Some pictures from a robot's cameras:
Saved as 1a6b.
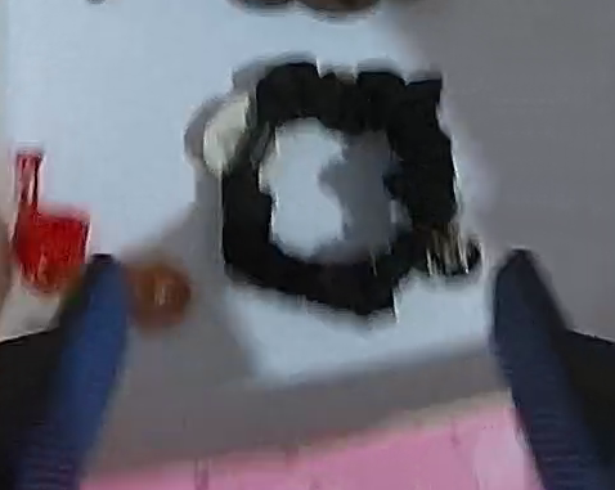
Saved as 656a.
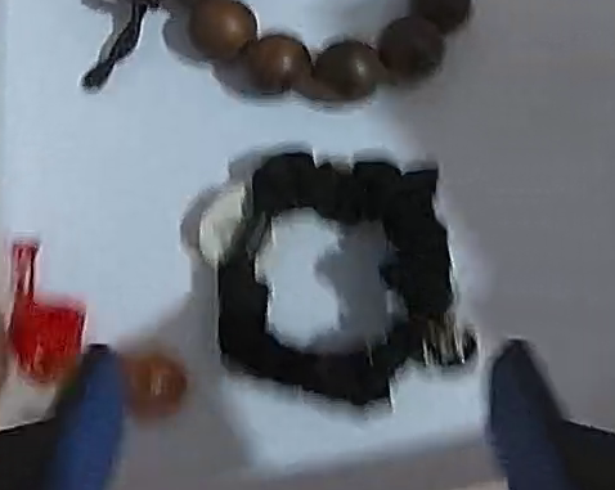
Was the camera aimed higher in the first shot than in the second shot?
No
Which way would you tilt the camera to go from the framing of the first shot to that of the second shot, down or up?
Up
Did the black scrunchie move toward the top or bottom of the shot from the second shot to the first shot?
Top
